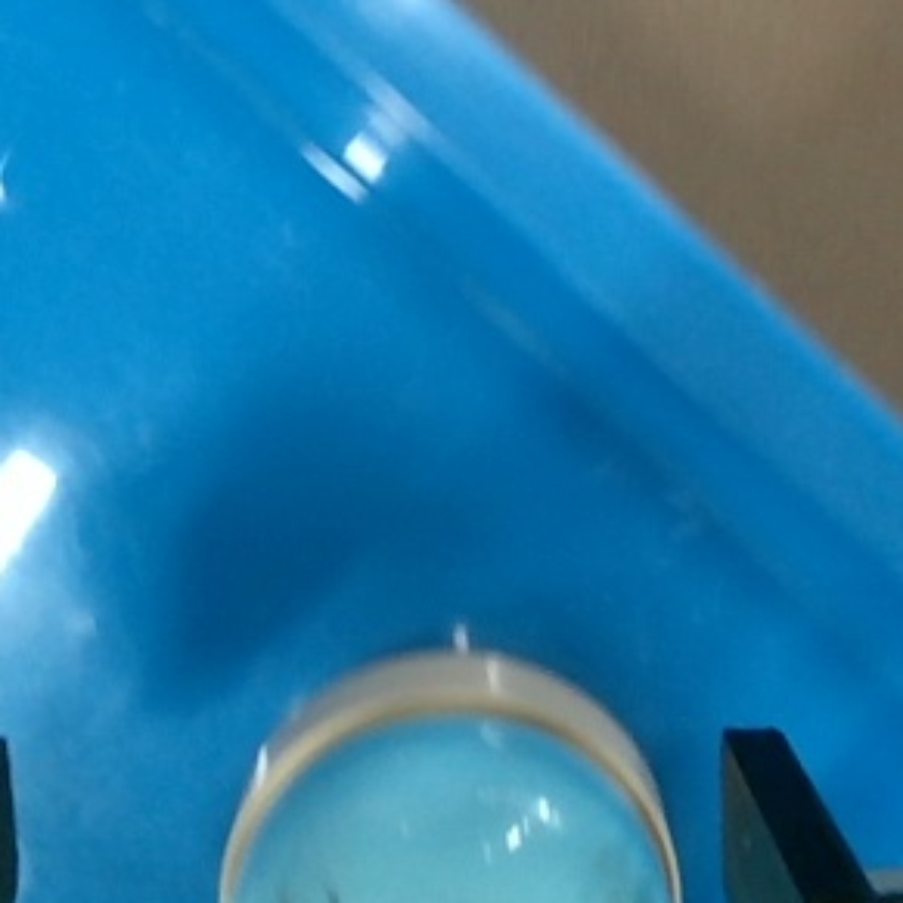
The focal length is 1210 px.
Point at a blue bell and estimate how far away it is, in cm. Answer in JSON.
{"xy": [454, 854], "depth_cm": 14.6}
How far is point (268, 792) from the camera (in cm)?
16.3
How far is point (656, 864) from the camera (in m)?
0.16
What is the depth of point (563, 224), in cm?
14.1
